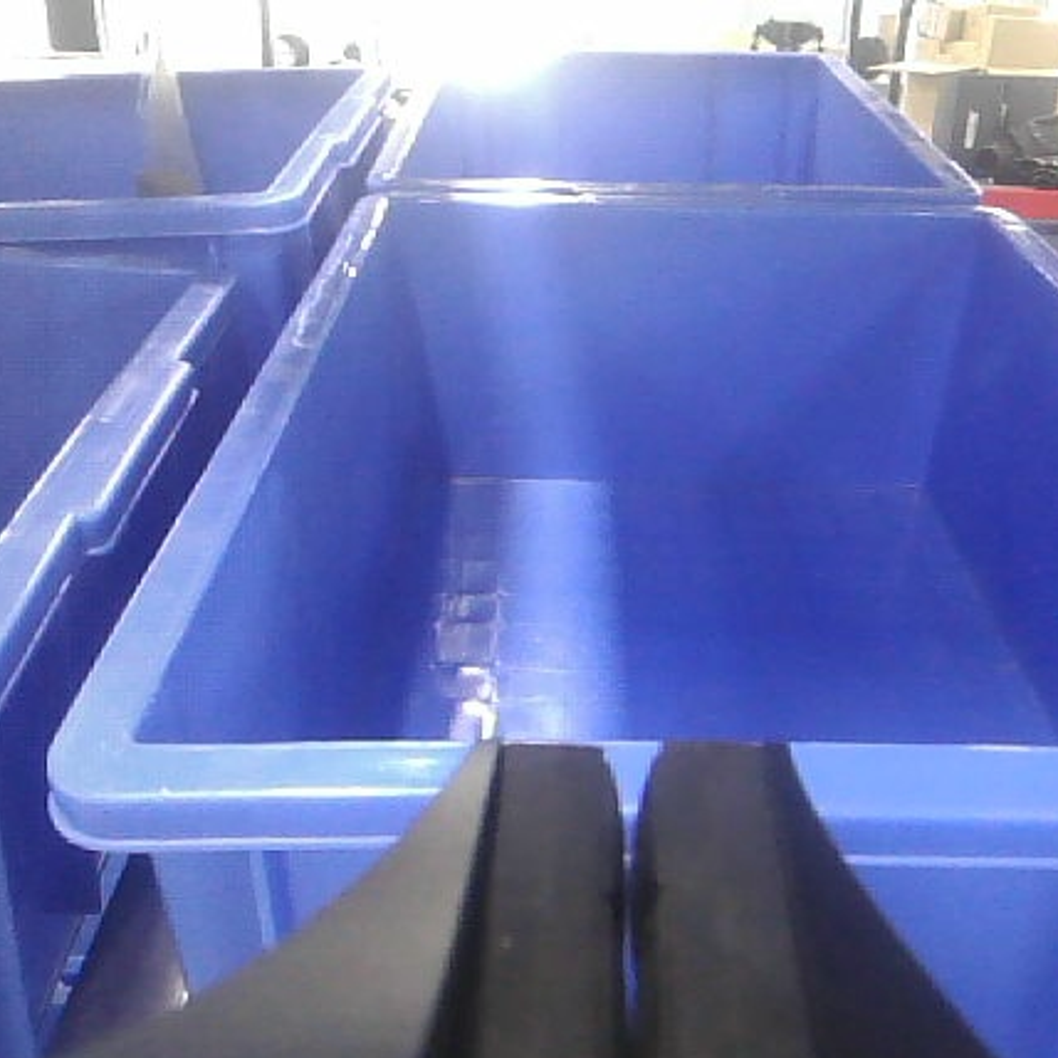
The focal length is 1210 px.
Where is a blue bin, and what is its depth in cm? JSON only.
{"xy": [774, 124], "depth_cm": 104.0}
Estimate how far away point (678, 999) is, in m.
0.081
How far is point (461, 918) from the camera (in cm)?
8.7
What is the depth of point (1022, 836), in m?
0.264
